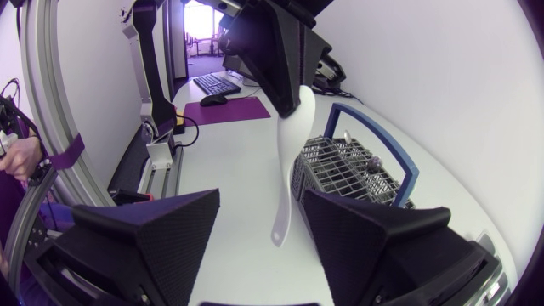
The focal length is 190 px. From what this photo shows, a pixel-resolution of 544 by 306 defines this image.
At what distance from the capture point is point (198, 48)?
4.764m

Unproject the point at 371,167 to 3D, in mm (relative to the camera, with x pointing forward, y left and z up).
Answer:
(282, -175, -39)

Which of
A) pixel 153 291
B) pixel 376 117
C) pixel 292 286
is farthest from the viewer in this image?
pixel 376 117

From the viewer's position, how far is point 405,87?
0.657 meters

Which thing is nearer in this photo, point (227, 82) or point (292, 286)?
point (292, 286)

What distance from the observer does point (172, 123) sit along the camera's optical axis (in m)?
0.415

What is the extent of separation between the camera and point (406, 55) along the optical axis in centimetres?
60.3

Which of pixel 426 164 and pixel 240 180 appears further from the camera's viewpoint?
pixel 426 164

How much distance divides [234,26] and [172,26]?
4853 millimetres

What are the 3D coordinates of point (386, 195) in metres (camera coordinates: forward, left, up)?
(0.257, -0.196, -0.084)

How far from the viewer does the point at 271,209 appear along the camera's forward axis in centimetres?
38.6

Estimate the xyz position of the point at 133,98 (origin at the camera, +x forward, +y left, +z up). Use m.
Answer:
(1.952, 1.610, 0.558)

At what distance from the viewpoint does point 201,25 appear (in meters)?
4.203

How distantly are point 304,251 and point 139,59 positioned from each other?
468 mm

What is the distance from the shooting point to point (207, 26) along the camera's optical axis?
14.045 feet

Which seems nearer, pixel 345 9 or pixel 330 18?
pixel 345 9

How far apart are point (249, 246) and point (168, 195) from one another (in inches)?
7.34

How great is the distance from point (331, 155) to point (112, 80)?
207.6 centimetres

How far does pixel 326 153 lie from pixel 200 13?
525.1cm

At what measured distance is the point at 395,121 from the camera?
753 mm

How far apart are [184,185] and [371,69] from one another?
988 mm

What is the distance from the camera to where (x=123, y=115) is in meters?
1.698

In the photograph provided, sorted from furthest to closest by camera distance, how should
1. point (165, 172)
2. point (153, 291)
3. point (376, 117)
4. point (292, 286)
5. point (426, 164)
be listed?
1. point (376, 117)
2. point (426, 164)
3. point (165, 172)
4. point (292, 286)
5. point (153, 291)
